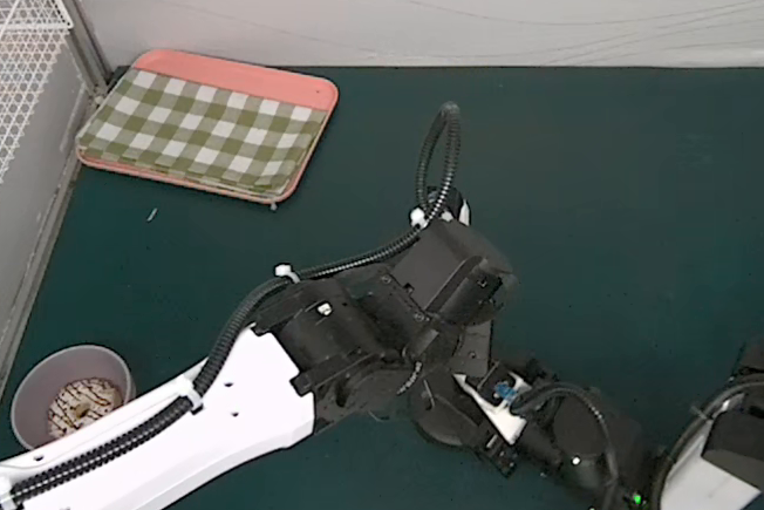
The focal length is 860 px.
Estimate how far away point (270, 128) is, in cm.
116.2
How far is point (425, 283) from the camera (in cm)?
57.0
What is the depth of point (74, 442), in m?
0.453
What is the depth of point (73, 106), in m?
1.228
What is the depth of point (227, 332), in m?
0.504
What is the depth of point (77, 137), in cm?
113.4
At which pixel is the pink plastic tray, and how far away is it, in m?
(206, 72), 1.232 m
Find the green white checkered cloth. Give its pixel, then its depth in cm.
(179, 129), 116.2 cm
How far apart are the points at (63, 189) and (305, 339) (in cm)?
79.4
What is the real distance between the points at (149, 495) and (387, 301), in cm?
18.6
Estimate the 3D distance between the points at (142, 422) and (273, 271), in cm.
14.2
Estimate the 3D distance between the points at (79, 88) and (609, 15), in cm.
77.2
